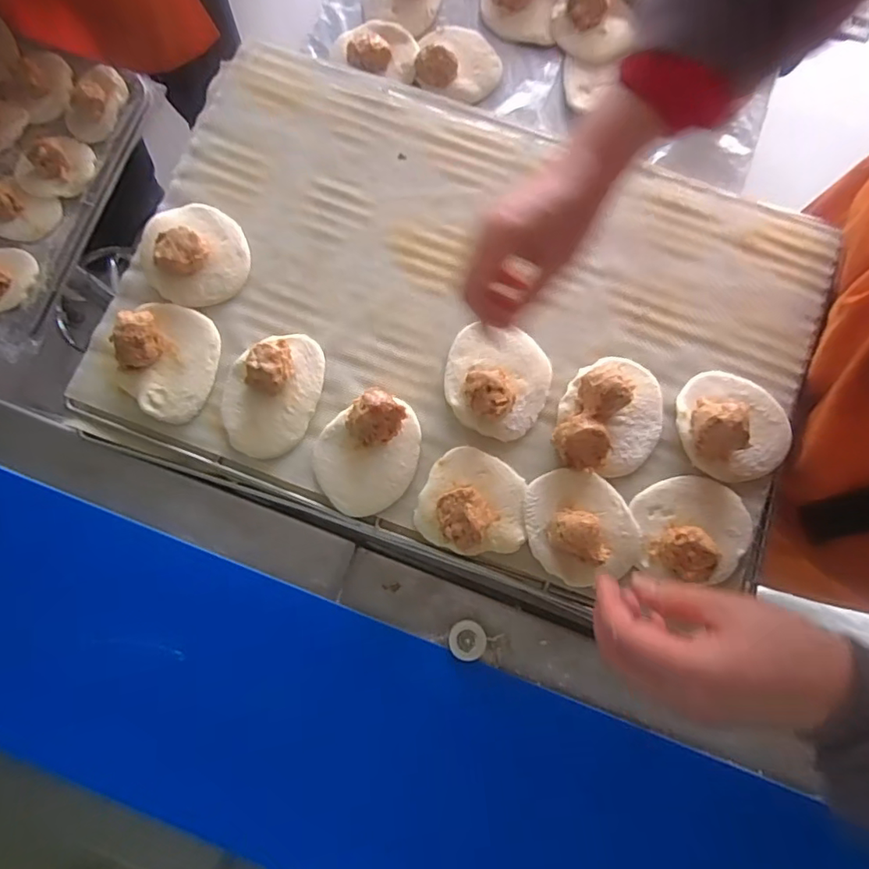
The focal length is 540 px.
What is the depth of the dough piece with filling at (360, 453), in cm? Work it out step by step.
Opposite edges: (366, 390), (366, 517)
Actual size ≈ 10.4 cm
Apparent size = 517 - 390 = 127 px
Depth = focal length * actual size / apparent size = 540 * 10.4 / 127 = 44.2 cm
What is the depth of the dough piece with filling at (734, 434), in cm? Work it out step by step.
Opposite edges: (676, 426), (790, 426)
Actual size ≈ 9.4 cm
Apparent size = 790 - 676 = 114 px
Depth = focal length * actual size / apparent size = 540 * 9.4 / 114 = 44.5 cm
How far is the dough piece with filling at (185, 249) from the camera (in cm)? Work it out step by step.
Opposite edges: (134, 256), (251, 256)
Actual size ≈ 10.4 cm
Apparent size = 251 - 134 = 117 px
Depth = focal length * actual size / apparent size = 540 * 10.4 / 117 = 48.0 cm
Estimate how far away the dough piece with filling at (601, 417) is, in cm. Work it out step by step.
Opposite edges: (608, 356), (608, 479)
Actual size ≈ 10.0 cm
Apparent size = 479 - 356 = 123 px
Depth = focal length * actual size / apparent size = 540 * 10.0 / 123 = 43.9 cm
